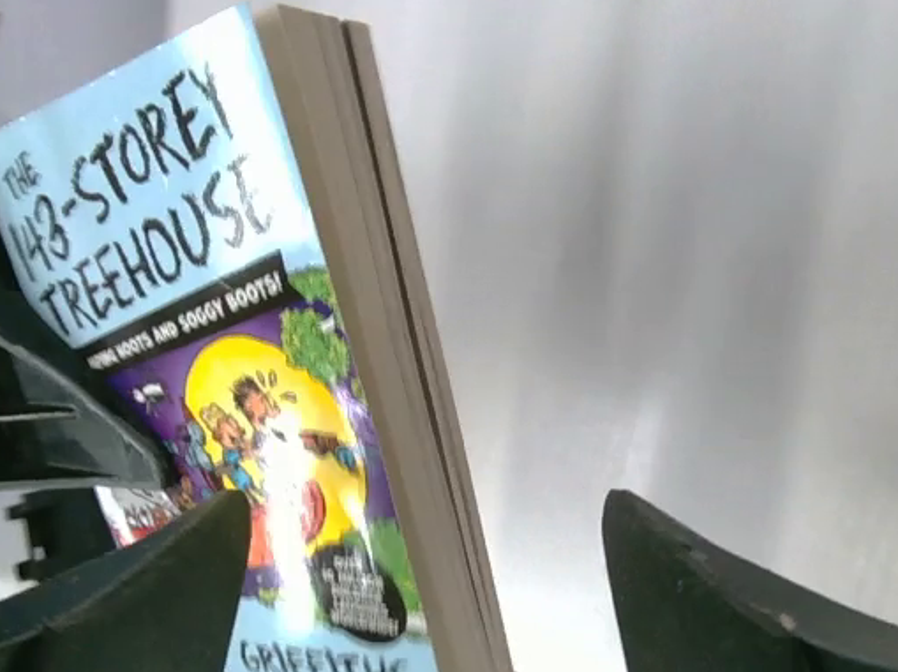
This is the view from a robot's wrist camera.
gripper tip distance to the Treehouse book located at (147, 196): 9.9 cm
